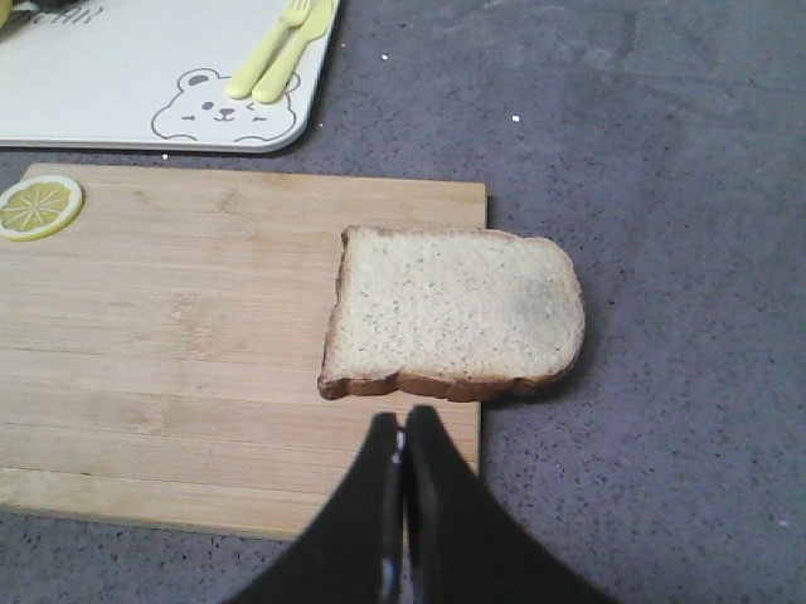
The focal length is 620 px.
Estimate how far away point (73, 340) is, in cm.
35.9
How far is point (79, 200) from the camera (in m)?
0.422
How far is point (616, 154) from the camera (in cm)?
45.9
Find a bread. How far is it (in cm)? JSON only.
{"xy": [454, 307], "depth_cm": 34.3}
